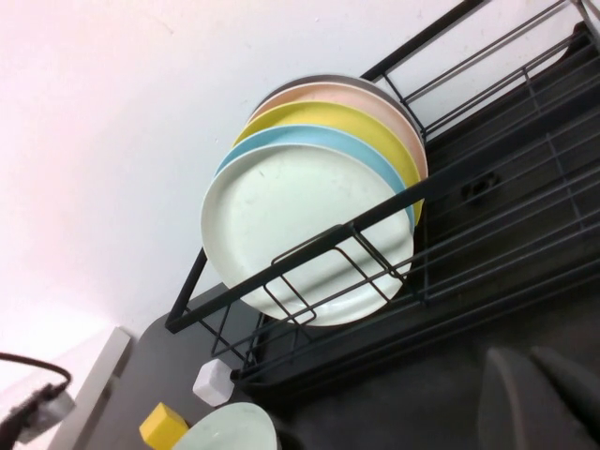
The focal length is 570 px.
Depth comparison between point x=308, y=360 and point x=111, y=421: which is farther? point x=111, y=421
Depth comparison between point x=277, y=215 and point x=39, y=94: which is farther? point x=39, y=94
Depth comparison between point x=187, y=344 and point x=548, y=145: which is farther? point x=187, y=344
